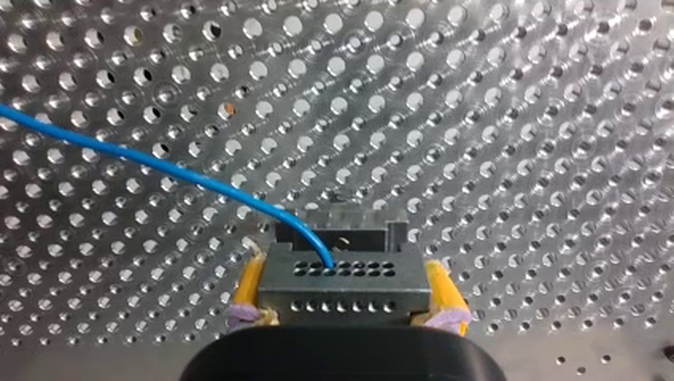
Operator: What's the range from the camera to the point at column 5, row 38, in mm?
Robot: Looks like 242 mm.
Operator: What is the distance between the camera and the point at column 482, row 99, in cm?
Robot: The depth is 25.0 cm.
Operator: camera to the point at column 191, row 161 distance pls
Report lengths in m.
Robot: That's 0.268 m.
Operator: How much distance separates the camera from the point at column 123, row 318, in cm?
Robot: The depth is 31.7 cm.
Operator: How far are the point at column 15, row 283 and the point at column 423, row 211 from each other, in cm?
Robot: Somewhere around 26.2 cm.
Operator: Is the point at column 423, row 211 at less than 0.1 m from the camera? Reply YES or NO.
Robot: NO
